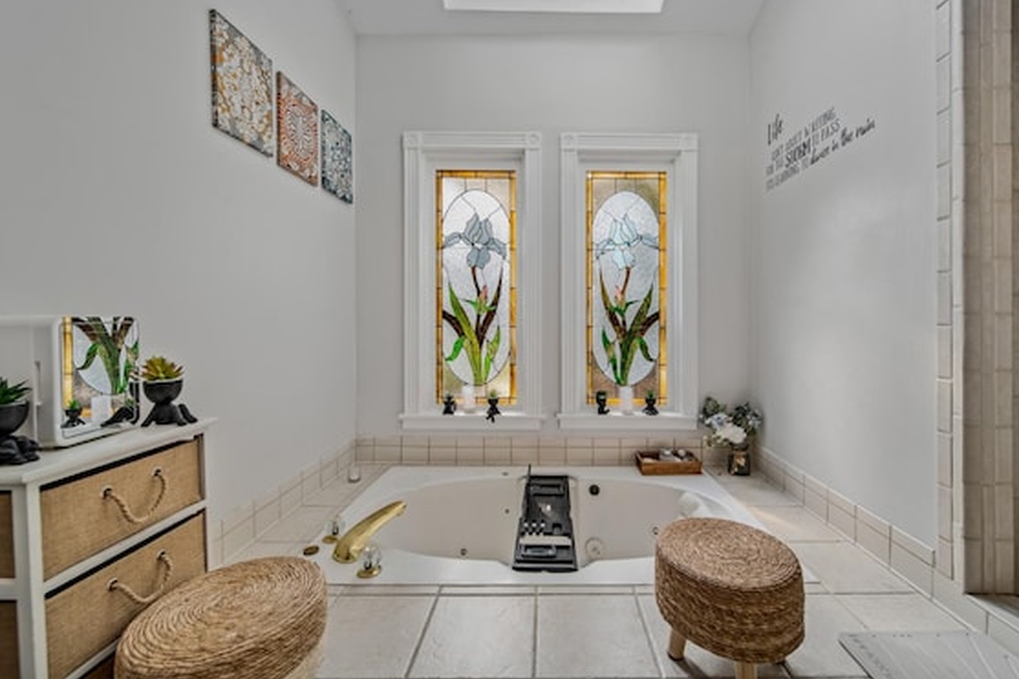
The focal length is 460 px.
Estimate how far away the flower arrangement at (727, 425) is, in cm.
224.4
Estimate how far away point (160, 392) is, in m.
1.006
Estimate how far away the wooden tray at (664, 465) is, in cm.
218.6
